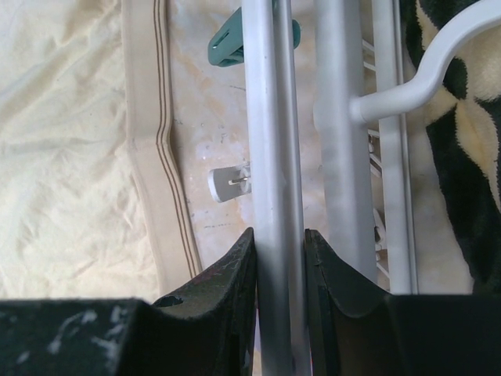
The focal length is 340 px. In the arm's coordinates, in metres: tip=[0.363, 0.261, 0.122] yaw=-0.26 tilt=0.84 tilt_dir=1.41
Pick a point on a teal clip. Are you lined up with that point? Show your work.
Teal clip: at (224, 50)
Spot straight below the gripper: (285, 236)
Gap right in the image ≈ -0.035 m
Gap up in the image ≈ 0.090 m
Image right, in the arm's axes = (cos(yaw), sin(yaw)) = (cos(-0.26), sin(-0.26)) = (0.966, -0.257)
Image up, in the arm's axes = (-sin(yaw), cos(yaw)) = (0.257, 0.966)
Move = gap right × image right + gap up × image up = -0.035 × (0.966, -0.257) + 0.090 × (0.257, 0.966) = (-0.011, 0.096) m
Goal = tip + move = (0.363, 0.261) + (-0.011, 0.096) = (0.352, 0.357) m
Distance to move = √((-0.011)² + 0.096²) = 0.097 m
Lined up (within 0.02 m)? 0.097 ≥ 0.02, so no
